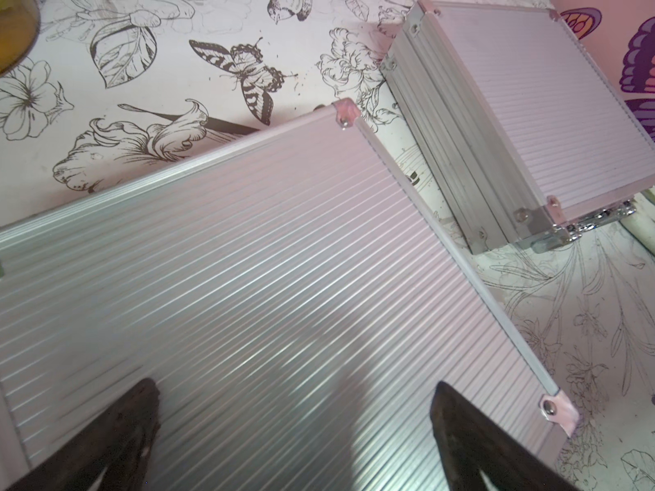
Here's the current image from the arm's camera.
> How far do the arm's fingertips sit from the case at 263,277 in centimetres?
4.7 cm
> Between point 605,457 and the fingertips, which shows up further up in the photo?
the fingertips
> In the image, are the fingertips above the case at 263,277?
no
